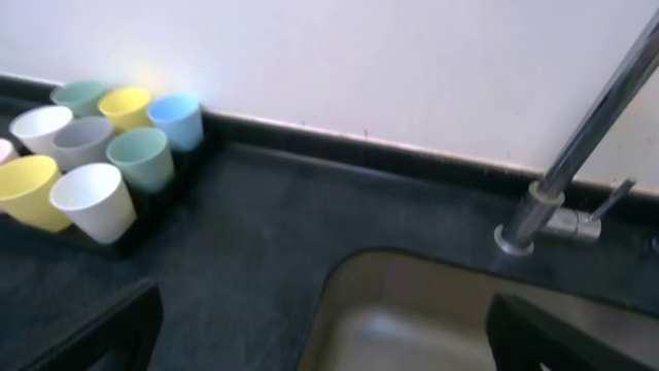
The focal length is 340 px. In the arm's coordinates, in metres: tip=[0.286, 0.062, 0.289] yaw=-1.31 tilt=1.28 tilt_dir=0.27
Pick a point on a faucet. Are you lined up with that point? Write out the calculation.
Faucet: pixel (541, 215)
Spot straight below the gripper: below the image
Offset right in the image ≈ 0.235 m
Offset up in the image ≈ 0.203 m
Image right, in the arm's axes = (cos(yaw), sin(yaw)) = (cos(-1.31), sin(-1.31)) = (0.258, -0.966)
Image up, in the arm's axes = (-sin(yaw), cos(yaw)) = (0.966, 0.258)
Move = offset right · image right + offset up · image up = 0.235 · (0.258, -0.966) + 0.203 · (0.966, 0.258) = (0.257, -0.175) m
Goal = tip + move = (0.286, 0.062) + (0.257, -0.175) = (0.543, -0.113) m
Distance to move = √(0.257² + (-0.175)²) = 0.311 m
Lined up (within 0.02 m)? 0.311 ≥ 0.02, so no
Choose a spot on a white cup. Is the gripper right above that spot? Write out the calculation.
White cup: pixel (90, 196)
Spot straight below the gripper: below the image
Offset right in the image ≈ -0.290 m
Offset up in the image ≈ 0.218 m
Image right, in the arm's axes = (cos(yaw), sin(yaw)) = (cos(-1.31), sin(-1.31)) = (0.258, -0.966)
Image up, in the arm's axes = (-sin(yaw), cos(yaw)) = (0.966, 0.258)
Move = offset right · image right + offset up · image up = -0.290 · (0.258, -0.966) + 0.218 · (0.966, 0.258) = (0.136, 0.336) m
Goal = tip + move = (0.286, 0.062) + (0.136, 0.336) = (0.422, 0.398) m
Distance to move = √(0.136² + 0.336²) = 0.362 m
Lined up (within 0.02 m)? 0.362 ≥ 0.02, so no
